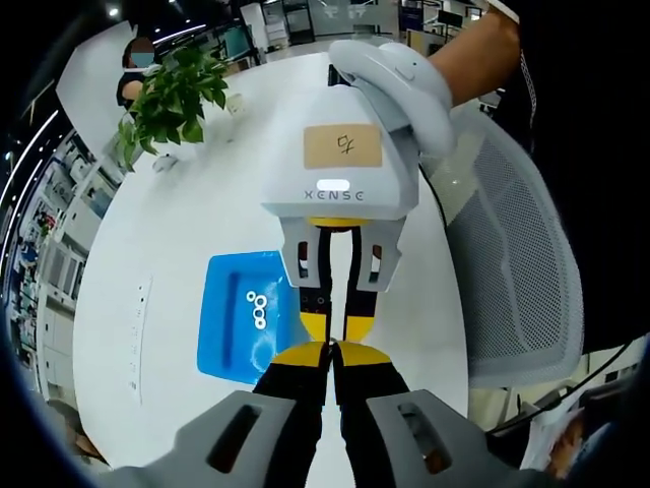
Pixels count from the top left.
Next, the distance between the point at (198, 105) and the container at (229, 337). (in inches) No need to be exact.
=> 22
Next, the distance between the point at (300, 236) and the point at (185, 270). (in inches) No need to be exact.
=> 13
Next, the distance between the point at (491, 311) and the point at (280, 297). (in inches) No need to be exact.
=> 12
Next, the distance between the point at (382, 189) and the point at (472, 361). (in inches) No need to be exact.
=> 12
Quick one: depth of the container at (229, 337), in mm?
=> 271
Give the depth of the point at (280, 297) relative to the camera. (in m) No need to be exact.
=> 0.25
